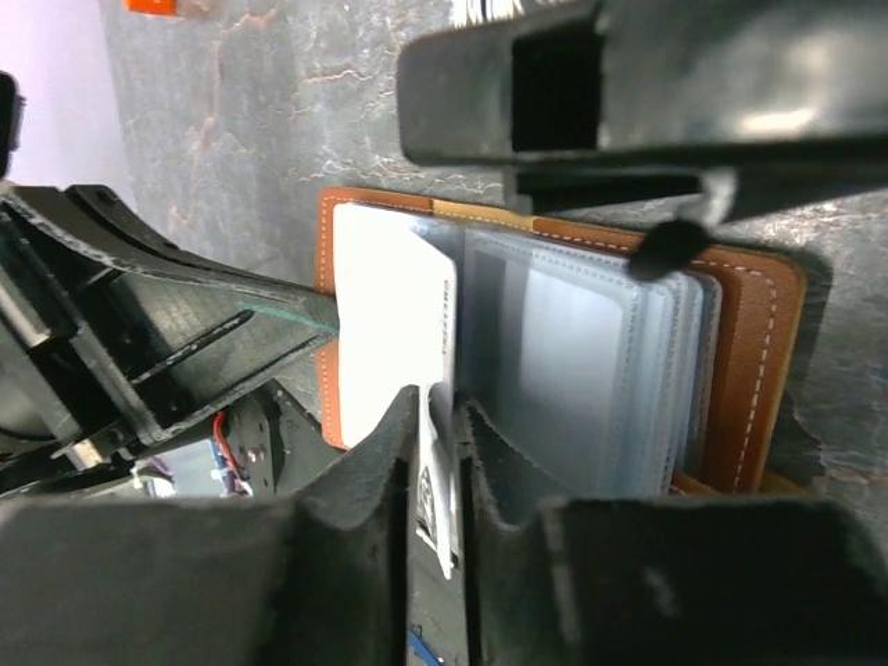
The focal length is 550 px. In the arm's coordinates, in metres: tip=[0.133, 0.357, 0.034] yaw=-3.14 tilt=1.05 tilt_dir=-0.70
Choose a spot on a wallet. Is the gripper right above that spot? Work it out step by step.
Wallet: at (691, 360)
Going straight down, the gripper lands at: (433, 399)
Gap right in the image ≈ 0.064 m
Gap up in the image ≈ 0.027 m
Image right, in the arm's axes = (cos(yaw), sin(yaw)) = (cos(-3.14), sin(-3.14)) = (-1.000, -0.002)
Image up, in the arm's axes = (-sin(yaw), cos(yaw)) = (0.002, -1.000)
Move = gap right * image right + gap up * image up = 0.064 * (-1.000, -0.002) + 0.027 * (0.002, -1.000) = (-0.064, -0.027) m
Goal = tip + move = (0.133, 0.357) + (-0.064, -0.027) = (0.069, 0.330) m
Distance to move = sqrt((-0.064)^2 + (-0.027)^2) = 0.069 m
Lined up (within 0.02 m)? 0.069 >= 0.02, so no
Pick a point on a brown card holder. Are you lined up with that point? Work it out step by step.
Brown card holder: at (763, 285)
Going straight down, the gripper lands at: (433, 399)
Gap right in the image ≈ 0.072 m
Gap up in the image ≈ 0.041 m
Image right, in the arm's axes = (cos(yaw), sin(yaw)) = (cos(-3.14), sin(-3.14)) = (-1.000, -0.002)
Image up, in the arm's axes = (-sin(yaw), cos(yaw)) = (0.002, -1.000)
Move = gap right * image right + gap up * image up = 0.072 * (-1.000, -0.002) + 0.041 * (0.002, -1.000) = (-0.072, -0.041) m
Goal = tip + move = (0.133, 0.357) + (-0.072, -0.041) = (0.061, 0.316) m
Distance to move = sqrt((-0.072)^2 + (-0.041)^2) = 0.083 m
Lined up (within 0.02 m)? 0.083 >= 0.02, so no
